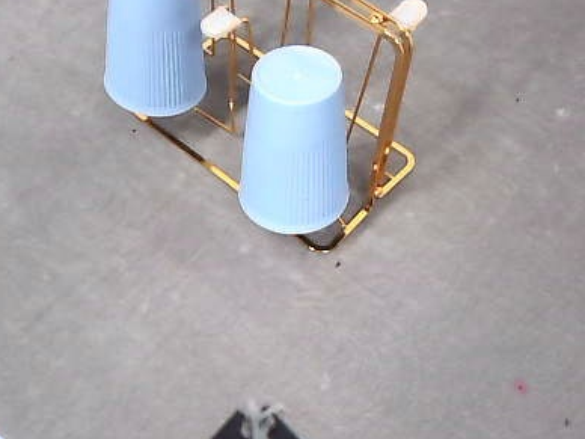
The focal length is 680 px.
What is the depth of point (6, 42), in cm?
62.1
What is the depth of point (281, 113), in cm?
40.9
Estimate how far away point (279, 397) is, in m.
0.47
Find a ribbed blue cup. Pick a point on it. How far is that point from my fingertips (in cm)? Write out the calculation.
Where the fingertips would meet: pixel (260, 426), depth ≈ 13.4 cm
Ribbed blue cup: pixel (294, 187), depth ≈ 44.9 cm
Ahead = object depth − fingertip depth = 44.9 − 13.4 = 31.5 cm
Right of the fingertips ≈ 2.3 cm
Down from the fingertips ≈ -9.7 cm
Distance = √(ahead² + right² + down²) = √(31.5² + 2.3² + (-9.7)²) = 33.0 cm
